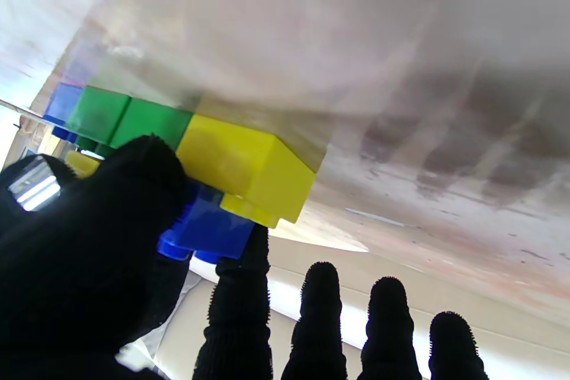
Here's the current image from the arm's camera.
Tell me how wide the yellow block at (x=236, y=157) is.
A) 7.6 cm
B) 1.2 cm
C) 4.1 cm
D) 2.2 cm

D)

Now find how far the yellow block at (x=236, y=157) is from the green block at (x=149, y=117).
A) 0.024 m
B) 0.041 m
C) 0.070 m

B)

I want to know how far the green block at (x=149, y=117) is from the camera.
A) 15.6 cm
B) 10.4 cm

B)

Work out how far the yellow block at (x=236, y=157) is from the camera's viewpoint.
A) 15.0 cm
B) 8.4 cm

B)

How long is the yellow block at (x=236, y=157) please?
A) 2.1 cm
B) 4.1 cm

B)

